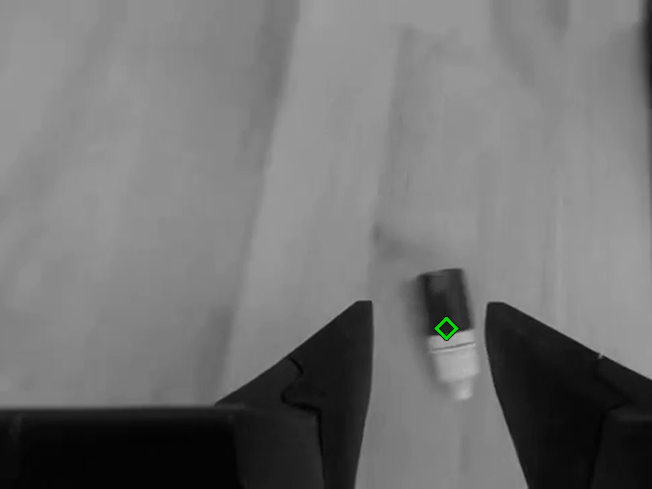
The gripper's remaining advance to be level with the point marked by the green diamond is 0.050 m.
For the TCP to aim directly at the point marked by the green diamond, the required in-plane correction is 0.010 m right and 0.030 m down.
